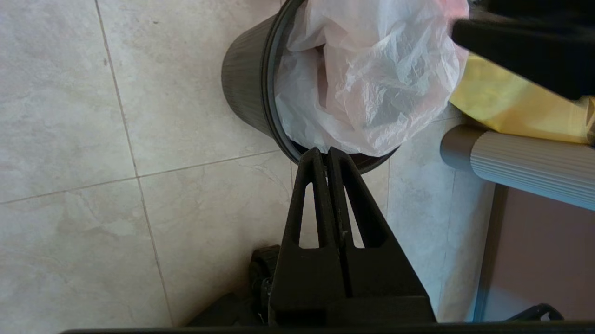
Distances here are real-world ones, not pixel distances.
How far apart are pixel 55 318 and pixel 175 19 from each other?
0.564 metres

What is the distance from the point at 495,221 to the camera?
1156 millimetres

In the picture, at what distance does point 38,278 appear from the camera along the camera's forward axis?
0.508m

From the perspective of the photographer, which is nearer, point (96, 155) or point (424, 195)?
point (96, 155)

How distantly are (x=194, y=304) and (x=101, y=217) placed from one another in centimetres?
27.1

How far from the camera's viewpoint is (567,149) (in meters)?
0.628

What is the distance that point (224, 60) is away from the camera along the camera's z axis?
0.556 meters

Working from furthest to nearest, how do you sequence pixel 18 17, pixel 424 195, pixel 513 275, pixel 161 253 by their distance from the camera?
1. pixel 513 275
2. pixel 424 195
3. pixel 161 253
4. pixel 18 17

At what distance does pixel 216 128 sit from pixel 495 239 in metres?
1.150

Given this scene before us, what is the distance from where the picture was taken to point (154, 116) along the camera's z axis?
0.530 meters

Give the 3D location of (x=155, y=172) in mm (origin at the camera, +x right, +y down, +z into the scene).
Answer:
(-258, 3, 552)

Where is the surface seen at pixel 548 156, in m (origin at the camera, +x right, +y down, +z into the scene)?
(0.546, -0.031, 0.652)

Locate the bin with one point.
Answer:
(244,84)

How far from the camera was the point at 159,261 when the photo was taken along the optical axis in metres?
0.596

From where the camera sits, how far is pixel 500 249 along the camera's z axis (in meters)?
1.160

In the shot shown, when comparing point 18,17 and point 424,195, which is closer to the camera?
point 18,17

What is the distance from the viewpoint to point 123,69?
0.492 m

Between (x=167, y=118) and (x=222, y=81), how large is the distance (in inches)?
4.80
